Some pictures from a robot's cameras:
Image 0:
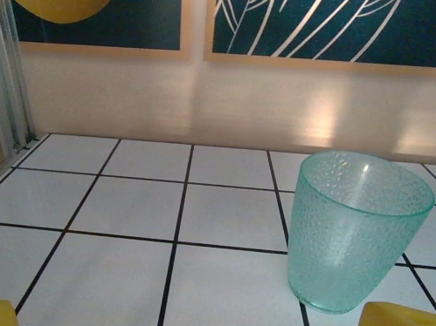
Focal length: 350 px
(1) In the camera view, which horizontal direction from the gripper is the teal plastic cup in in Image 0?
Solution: Right
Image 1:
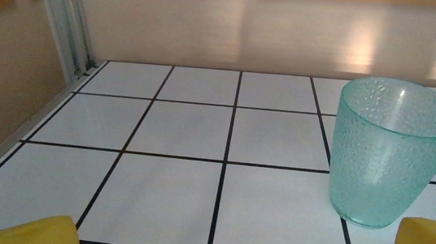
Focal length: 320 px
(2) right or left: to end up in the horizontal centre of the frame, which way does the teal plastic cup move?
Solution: Left
